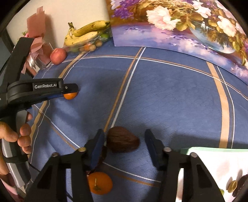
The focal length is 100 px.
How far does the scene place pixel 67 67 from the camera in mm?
267

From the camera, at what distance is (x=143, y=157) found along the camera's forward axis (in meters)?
0.115

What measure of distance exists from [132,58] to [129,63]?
0.063 ft

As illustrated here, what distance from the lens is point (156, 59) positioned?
194mm

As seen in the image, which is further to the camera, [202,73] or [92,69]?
[92,69]

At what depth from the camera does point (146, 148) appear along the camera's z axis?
119 mm

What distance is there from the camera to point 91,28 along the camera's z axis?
0.225 m

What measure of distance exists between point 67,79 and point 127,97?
19.0 cm

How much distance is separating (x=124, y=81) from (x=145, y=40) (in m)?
0.152

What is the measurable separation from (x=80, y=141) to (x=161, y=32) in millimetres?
307

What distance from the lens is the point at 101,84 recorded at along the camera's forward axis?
18.8 cm

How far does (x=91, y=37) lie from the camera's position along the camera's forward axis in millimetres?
238

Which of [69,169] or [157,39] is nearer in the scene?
[69,169]

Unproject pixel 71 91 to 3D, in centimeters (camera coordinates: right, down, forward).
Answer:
(-10.4, -3.0, 17.0)

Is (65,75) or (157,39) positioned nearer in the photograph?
(157,39)

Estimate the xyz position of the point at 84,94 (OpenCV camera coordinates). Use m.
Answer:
(-0.081, -0.026, 0.187)

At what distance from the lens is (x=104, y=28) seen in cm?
24.3
